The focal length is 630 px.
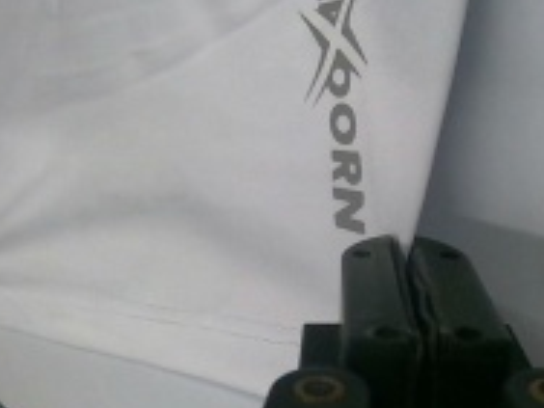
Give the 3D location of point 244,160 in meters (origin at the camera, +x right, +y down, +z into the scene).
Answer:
(-0.006, -0.010, 0.148)

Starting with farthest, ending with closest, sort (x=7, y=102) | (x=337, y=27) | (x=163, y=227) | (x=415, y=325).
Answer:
(x=7, y=102) > (x=163, y=227) > (x=337, y=27) > (x=415, y=325)

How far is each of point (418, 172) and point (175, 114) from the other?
84 millimetres

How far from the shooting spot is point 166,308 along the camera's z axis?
0.163 meters

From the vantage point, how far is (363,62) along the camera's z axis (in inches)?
4.95

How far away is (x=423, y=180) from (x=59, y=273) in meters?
0.124

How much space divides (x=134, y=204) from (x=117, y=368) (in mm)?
45

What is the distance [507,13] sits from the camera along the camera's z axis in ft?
0.379

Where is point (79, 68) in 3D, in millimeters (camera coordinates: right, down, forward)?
(-58, -41, 201)

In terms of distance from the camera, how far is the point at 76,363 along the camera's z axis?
18.4 centimetres

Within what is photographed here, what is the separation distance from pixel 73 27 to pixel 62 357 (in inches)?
3.99

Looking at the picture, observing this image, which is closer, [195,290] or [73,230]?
[195,290]

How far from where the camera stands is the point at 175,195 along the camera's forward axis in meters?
0.165

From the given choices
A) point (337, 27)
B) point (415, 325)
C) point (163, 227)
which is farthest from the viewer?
point (163, 227)

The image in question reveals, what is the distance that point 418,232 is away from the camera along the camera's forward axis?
108 millimetres

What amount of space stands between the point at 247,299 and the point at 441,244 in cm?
4.9

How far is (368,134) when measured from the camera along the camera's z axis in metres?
0.119

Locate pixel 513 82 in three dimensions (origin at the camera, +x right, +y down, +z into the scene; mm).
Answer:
(44, -22, 113)

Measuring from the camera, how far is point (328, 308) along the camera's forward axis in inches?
4.87

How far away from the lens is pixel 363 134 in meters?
0.120

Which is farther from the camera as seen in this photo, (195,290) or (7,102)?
(7,102)

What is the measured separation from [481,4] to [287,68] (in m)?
0.048

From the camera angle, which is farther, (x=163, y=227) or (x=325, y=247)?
(x=163, y=227)
